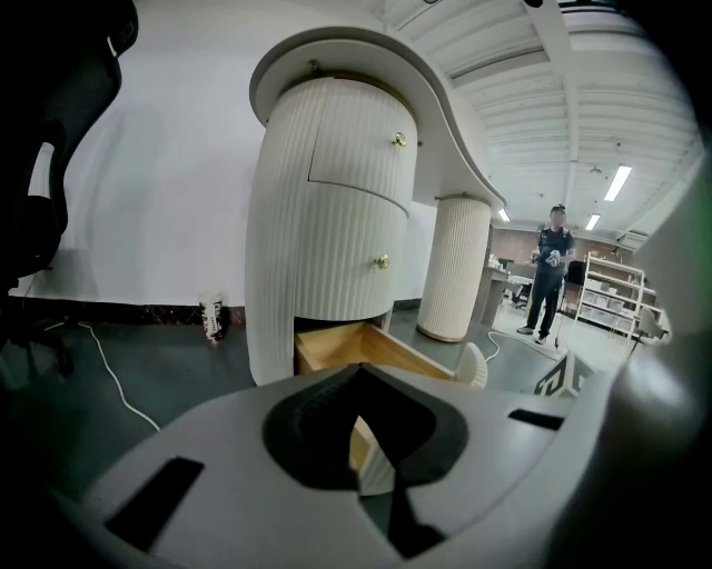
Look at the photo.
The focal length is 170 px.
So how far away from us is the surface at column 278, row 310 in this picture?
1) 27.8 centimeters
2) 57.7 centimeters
1) 27.8 centimeters
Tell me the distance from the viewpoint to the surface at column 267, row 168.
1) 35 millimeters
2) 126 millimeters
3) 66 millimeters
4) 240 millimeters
4) 240 millimeters
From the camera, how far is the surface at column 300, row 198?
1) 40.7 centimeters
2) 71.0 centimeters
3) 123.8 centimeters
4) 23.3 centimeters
4) 23.3 centimeters
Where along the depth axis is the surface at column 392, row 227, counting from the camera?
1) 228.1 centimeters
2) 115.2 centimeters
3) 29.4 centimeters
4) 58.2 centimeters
3) 29.4 centimeters
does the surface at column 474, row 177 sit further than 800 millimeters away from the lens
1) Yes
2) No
2) No
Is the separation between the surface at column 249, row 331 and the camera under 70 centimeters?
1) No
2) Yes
2) Yes
